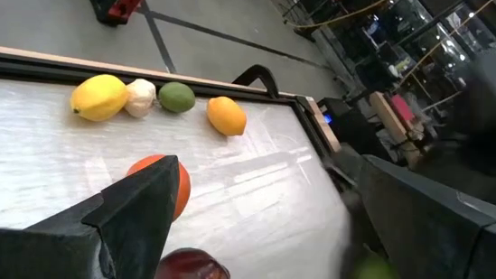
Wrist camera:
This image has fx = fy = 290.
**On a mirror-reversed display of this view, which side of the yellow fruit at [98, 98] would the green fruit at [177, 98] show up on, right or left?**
left

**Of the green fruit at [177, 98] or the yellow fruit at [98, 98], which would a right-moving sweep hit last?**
the green fruit

